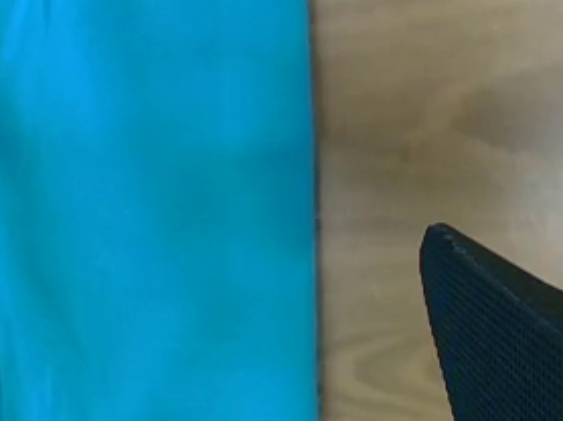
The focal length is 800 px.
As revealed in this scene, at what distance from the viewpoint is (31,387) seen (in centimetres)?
24.7

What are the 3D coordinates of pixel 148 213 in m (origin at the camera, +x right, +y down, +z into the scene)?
(-0.037, 0.001, 0.222)

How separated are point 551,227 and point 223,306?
0.090m

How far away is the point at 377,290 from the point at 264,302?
0.031 meters

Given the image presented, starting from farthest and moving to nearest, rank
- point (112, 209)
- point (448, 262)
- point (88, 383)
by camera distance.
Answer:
1. point (88, 383)
2. point (112, 209)
3. point (448, 262)

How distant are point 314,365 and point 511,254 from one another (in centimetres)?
6.2

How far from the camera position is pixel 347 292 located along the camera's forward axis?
0.221 metres

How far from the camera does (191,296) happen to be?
0.748 feet

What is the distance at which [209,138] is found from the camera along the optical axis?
0.212 meters

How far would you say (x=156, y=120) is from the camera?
21.2 centimetres

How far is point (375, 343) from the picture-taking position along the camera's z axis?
22.5 centimetres

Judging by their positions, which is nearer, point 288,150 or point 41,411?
point 288,150

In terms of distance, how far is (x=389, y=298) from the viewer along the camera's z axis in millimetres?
220

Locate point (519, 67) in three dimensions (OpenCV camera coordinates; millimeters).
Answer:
(57, -35, 195)

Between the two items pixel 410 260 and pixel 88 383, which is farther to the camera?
pixel 88 383

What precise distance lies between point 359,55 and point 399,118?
0.019 meters

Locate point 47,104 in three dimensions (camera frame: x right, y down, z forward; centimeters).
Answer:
(-6.5, -2.9, 21.5)

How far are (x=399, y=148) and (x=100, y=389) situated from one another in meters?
0.117

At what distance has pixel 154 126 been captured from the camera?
8.37 inches

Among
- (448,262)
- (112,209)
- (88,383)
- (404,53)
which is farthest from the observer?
(88,383)

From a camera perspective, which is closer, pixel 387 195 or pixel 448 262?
pixel 448 262

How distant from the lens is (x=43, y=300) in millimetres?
237

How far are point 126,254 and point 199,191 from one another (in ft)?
0.098
